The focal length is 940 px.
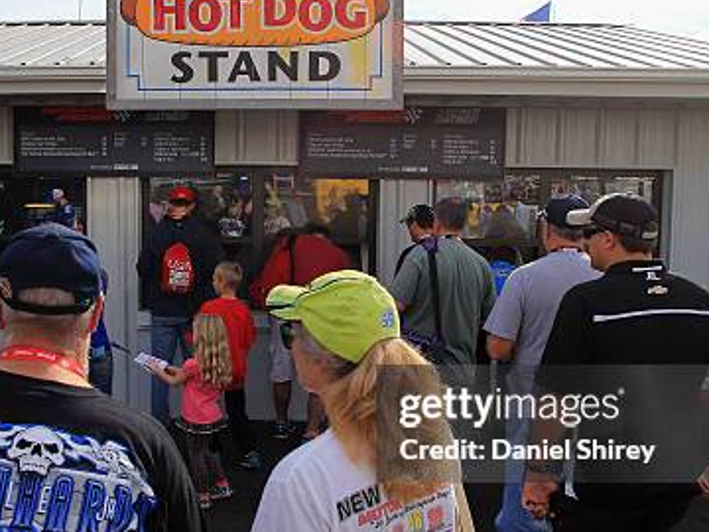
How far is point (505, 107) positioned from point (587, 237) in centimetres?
422

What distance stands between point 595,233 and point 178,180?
15.6 feet

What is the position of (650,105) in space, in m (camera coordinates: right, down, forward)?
(2.31, -1.25, 7.61)

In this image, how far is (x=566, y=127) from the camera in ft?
25.3

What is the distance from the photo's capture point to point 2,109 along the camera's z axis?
24.3ft

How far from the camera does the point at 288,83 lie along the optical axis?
6461 millimetres

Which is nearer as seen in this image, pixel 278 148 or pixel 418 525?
pixel 418 525

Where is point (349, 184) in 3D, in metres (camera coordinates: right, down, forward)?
(-0.05, -0.67, 7.72)

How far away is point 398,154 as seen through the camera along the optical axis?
751cm

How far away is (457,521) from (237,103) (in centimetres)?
454

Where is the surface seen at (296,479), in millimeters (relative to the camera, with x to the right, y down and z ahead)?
(-119, 437, 1902)

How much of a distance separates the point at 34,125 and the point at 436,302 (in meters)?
3.84

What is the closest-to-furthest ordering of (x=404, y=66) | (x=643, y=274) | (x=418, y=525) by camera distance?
(x=418, y=525)
(x=643, y=274)
(x=404, y=66)

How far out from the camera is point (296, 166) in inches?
298

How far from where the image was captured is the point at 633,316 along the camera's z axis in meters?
3.19

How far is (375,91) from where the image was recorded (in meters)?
6.50

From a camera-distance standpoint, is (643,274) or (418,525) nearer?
(418,525)

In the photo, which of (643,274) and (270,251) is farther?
(270,251)

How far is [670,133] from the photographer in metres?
7.77

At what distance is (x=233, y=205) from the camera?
763cm

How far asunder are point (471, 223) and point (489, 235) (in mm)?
175

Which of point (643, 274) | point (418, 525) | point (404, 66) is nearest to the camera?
point (418, 525)

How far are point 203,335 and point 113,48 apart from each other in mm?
2248
